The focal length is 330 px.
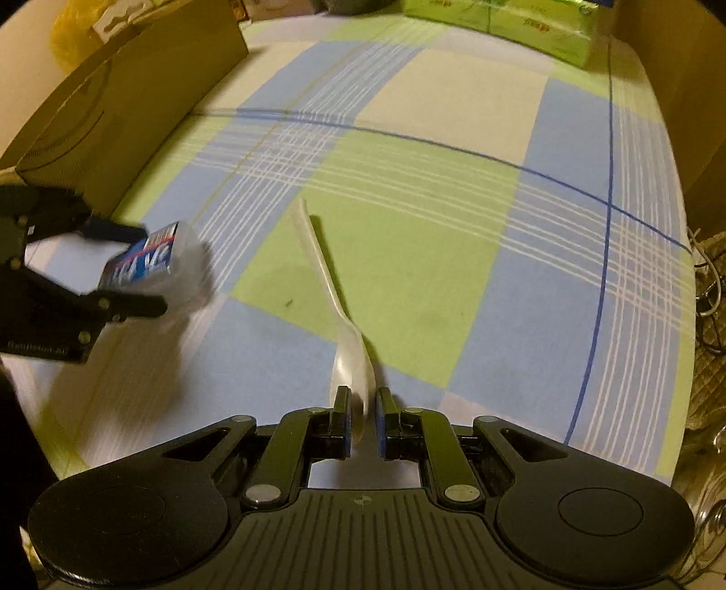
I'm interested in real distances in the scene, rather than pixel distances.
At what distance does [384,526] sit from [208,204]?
0.888ft

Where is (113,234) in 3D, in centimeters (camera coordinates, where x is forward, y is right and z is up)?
(19.2, -17.9, 5.7)

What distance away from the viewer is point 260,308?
8.12 inches

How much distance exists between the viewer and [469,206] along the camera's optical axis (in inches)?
8.38

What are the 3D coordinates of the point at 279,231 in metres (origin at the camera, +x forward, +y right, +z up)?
(0.227, -0.057, 0.058)

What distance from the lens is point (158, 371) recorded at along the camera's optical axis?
200mm

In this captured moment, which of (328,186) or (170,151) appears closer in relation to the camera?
(328,186)

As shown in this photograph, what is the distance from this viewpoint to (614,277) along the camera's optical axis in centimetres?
17.9

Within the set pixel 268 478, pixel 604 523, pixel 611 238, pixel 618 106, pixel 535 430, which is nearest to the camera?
pixel 604 523

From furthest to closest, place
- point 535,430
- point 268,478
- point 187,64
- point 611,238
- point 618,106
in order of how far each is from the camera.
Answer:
1. point 187,64
2. point 618,106
3. point 611,238
4. point 535,430
5. point 268,478

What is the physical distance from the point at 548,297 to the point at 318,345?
0.140 metres

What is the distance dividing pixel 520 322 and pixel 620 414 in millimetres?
85

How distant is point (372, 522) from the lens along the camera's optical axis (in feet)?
0.166

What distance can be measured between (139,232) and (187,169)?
0.105 metres

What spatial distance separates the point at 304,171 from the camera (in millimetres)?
247

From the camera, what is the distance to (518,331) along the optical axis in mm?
177

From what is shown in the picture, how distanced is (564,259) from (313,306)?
0.531ft

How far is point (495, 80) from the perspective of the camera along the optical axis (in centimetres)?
26.3

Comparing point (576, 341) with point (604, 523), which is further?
point (576, 341)

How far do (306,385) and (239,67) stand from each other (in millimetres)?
426

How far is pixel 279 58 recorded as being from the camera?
1.105 ft

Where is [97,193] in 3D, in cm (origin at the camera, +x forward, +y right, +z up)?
(24.8, -26.5, 12.2)

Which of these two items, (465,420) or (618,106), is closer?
(465,420)
